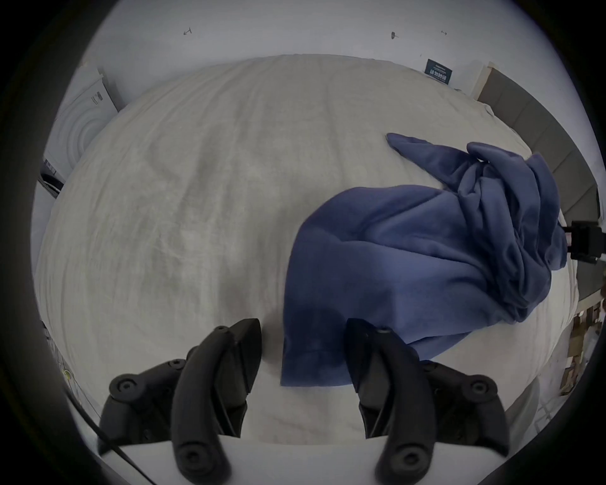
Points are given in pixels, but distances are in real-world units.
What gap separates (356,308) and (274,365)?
7.5cm

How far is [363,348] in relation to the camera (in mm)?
95

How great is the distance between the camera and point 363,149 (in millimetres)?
171

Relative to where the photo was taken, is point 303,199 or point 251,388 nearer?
point 251,388

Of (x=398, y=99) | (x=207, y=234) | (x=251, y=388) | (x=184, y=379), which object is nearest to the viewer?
(x=184, y=379)

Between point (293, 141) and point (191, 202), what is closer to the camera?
point (191, 202)

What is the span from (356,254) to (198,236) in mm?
129

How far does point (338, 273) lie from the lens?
135 mm

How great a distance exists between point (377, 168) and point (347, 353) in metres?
0.170

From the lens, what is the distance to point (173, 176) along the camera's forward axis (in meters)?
0.158

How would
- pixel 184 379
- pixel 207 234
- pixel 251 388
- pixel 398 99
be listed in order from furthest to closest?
pixel 398 99, pixel 207 234, pixel 251 388, pixel 184 379

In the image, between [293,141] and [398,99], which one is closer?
[293,141]

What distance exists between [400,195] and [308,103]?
18.7 centimetres

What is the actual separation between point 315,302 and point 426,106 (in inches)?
17.41

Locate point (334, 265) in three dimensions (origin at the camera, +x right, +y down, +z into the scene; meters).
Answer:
(0.024, 0.017, 0.136)

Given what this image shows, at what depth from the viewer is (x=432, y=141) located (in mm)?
191

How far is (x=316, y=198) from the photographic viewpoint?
0.145 metres

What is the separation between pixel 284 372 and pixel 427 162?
0.239 metres

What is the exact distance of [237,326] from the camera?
0.363 feet

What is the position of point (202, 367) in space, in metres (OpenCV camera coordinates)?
(-0.047, 0.057, 0.061)

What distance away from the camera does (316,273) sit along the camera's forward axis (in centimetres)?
13.5

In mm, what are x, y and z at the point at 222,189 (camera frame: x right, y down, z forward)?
(-75, -49, 149)

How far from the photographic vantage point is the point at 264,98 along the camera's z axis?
0.715 ft
